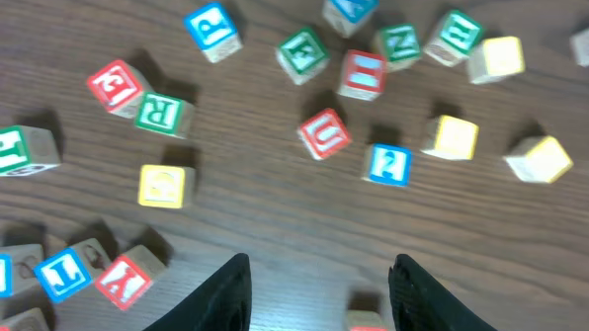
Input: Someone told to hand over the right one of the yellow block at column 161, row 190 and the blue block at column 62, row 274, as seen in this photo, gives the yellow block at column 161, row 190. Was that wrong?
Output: No.
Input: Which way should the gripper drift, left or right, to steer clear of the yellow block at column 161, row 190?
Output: Right.
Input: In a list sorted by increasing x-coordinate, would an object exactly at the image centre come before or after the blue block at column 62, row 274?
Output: After.
